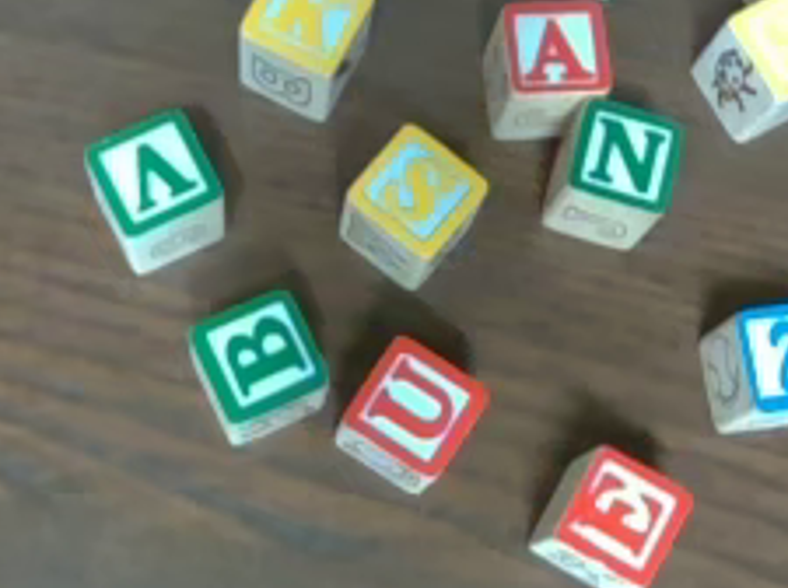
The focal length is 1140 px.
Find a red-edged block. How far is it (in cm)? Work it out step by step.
Pixel: (415, 414)
Endpoints: (375, 472), (447, 364)
Size in the image = √((447 - 375)² + (472 - 364)²) = 130 px
Actual size ≈ 3.5 cm
Distance = focal length × actual size / size in the image = 1140 × 3.5 / 130 = 30.7 cm
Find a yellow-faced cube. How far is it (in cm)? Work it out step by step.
Pixel: (422, 190)
Endpoints: (368, 260), (453, 154)
Size in the image = √((453 - 368)² + (260 - 154)²) = 136 px
Actual size ≈ 3.9 cm
Distance = focal length × actual size / size in the image = 1140 × 3.9 / 136 = 32.7 cm
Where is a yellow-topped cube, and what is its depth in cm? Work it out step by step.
Pixel: (302, 33)
Endpoints: (251, 11), (354, 62)
Size in the image = √((354 - 251)² + (62 - 11)²) = 115 px
Actual size ≈ 3.3 cm
Distance = focal length × actual size / size in the image = 1140 × 3.3 / 115 = 32.7 cm
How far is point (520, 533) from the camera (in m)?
0.33
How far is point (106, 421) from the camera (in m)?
0.33
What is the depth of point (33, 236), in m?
0.34
